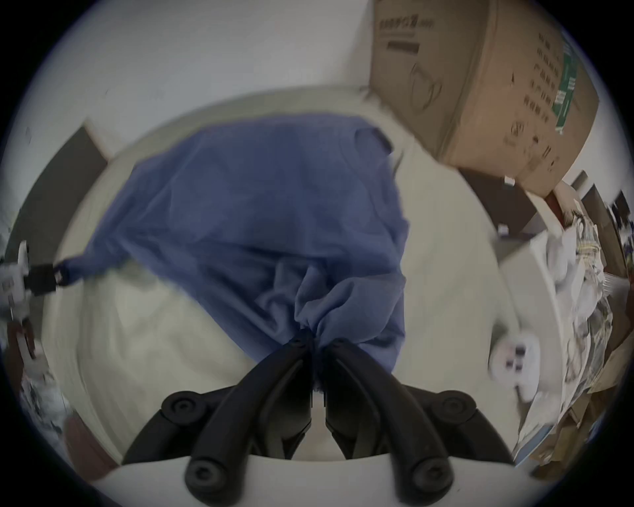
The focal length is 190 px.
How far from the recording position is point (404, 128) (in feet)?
0.954

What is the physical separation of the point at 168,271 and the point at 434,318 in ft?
0.893

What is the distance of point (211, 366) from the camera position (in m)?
0.128

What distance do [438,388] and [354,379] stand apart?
12.4cm

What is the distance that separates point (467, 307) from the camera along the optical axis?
0.466ft

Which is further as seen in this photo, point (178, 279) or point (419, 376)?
point (178, 279)

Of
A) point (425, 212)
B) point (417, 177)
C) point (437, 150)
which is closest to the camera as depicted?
point (425, 212)

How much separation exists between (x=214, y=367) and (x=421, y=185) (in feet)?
1.012

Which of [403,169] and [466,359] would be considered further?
[403,169]

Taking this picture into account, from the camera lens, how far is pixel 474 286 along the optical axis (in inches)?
5.93

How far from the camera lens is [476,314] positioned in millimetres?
138

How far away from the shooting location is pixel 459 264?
162 mm

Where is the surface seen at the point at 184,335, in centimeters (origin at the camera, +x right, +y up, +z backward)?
(-12.7, -7.8, -13.9)

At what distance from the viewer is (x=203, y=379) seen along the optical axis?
0.121 meters

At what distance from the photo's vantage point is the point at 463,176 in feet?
0.757

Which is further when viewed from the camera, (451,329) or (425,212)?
(425,212)

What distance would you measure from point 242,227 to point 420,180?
231 millimetres

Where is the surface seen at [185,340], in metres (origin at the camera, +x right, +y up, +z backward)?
(-0.125, -0.082, -0.137)

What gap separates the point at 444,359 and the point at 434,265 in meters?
0.092

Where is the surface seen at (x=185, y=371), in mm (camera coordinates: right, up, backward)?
(-122, -109, -123)

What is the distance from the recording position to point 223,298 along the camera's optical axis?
0.501ft

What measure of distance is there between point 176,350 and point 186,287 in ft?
0.211

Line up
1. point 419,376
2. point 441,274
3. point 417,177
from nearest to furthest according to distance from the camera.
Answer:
point 419,376, point 441,274, point 417,177
